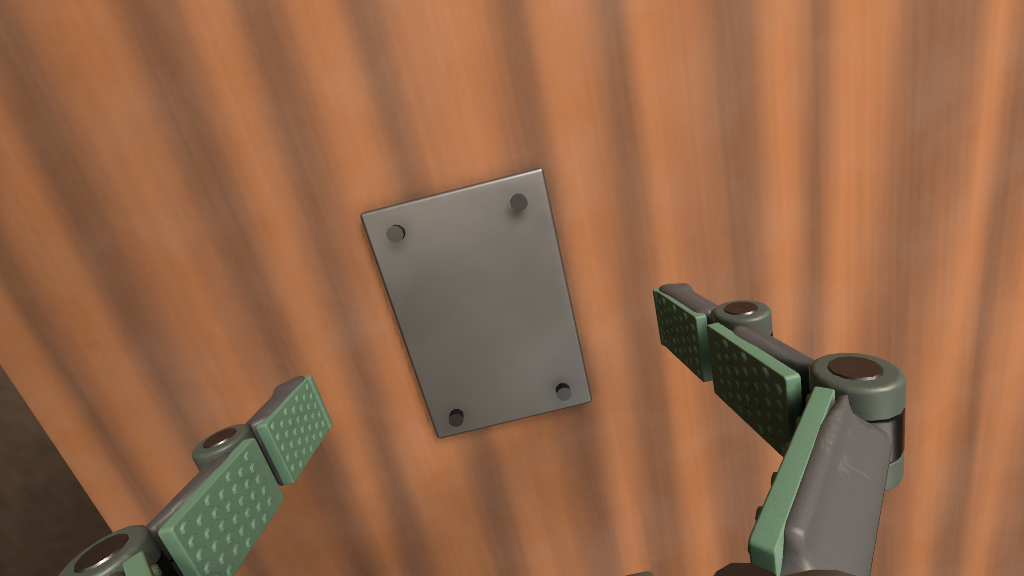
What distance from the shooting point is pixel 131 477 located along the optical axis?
0.237m

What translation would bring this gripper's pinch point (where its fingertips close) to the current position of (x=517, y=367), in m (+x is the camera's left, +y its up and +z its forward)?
(-0.012, -0.014, 0.055)

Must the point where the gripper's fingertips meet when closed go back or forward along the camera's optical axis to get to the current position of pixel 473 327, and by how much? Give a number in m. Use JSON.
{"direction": "forward", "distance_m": 0.047}

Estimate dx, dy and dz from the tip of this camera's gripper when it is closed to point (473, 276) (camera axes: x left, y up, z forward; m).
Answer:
(0.010, 0.034, 0.040)

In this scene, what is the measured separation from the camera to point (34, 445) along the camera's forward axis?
1109 mm

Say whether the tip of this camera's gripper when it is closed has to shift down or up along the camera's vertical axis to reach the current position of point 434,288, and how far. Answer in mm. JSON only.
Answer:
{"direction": "up", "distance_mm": 28}

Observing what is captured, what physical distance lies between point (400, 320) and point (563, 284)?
0.085 metres

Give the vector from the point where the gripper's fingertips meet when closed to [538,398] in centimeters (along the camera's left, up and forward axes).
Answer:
(-2.4, -3.2, 6.1)

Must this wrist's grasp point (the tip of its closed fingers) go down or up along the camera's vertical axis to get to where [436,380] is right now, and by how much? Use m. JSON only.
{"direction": "down", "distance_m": 0.021}

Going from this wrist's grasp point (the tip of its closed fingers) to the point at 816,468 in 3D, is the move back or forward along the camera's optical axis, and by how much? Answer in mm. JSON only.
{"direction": "back", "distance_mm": 99}

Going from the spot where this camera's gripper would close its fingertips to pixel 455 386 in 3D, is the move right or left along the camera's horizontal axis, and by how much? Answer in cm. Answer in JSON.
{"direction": "left", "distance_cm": 2.1}

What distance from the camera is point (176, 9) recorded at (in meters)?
0.175

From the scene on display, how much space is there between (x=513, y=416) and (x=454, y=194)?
124mm

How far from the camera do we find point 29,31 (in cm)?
17.4

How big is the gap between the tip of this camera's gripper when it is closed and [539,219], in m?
0.074

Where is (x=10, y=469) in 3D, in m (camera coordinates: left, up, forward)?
(1.357, -0.491, 1.125)

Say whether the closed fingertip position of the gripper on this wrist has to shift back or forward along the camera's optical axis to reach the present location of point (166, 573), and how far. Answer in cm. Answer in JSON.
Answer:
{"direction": "back", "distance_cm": 7.1}

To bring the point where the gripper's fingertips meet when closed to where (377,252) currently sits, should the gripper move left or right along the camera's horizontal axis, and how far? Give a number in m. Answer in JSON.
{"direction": "left", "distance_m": 0.056}

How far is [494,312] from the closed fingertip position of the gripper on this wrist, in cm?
4.8

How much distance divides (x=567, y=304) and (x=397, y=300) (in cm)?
8.6
